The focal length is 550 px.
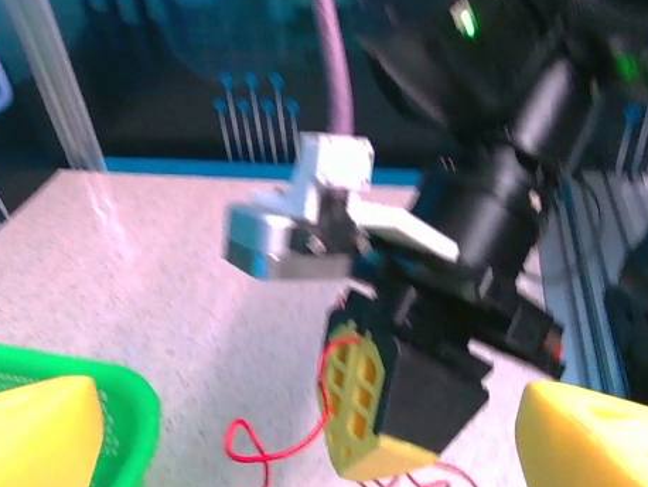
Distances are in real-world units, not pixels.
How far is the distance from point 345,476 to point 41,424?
18.1cm

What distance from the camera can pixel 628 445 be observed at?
0.235 ft

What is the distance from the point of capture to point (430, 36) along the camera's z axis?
184 mm

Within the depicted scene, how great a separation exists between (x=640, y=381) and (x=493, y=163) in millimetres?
340

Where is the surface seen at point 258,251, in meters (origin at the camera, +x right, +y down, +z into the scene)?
(-0.023, 0.002, 0.190)

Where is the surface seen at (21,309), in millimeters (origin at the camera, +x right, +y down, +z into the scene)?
(-343, 75, 613)

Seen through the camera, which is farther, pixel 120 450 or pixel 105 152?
pixel 105 152

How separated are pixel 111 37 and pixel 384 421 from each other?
28.33 inches

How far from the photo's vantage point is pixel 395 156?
768 millimetres

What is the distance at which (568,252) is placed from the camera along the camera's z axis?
24.14 inches

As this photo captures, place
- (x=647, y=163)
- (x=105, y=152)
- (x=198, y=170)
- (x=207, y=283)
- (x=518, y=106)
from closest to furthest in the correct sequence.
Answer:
(x=518, y=106), (x=207, y=283), (x=647, y=163), (x=198, y=170), (x=105, y=152)

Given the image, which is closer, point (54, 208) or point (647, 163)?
point (647, 163)

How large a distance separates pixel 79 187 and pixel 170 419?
46.3 centimetres

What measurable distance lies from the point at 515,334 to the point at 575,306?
0.391 m

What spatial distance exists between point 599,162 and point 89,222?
67.0cm

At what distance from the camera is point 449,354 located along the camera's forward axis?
22.6 cm

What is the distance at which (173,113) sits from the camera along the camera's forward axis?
80.9 cm

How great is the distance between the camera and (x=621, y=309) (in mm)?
529

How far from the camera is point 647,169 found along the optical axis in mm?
692

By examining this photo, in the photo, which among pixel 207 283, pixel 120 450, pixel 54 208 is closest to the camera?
pixel 120 450

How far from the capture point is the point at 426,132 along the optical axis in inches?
28.90

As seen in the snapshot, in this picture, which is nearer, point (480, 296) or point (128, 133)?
point (480, 296)

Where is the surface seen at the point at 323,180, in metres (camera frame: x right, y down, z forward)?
(0.000, -0.021, 0.181)
